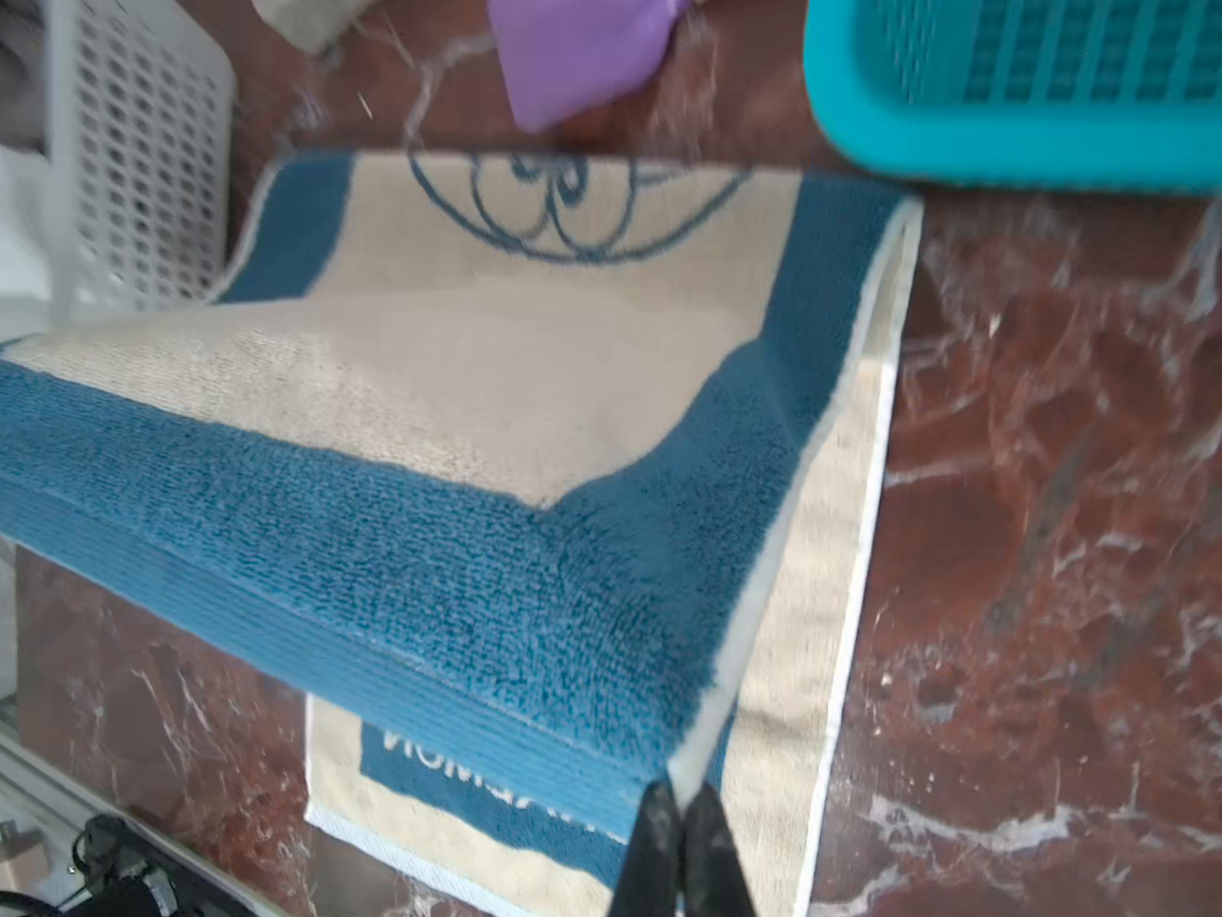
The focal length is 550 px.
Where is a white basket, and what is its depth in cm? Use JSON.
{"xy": [137, 69], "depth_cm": 31.3}
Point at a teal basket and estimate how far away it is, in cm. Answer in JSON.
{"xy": [1156, 130], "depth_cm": 13.2}
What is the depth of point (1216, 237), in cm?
21.1
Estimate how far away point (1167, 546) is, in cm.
22.4
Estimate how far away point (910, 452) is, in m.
0.252
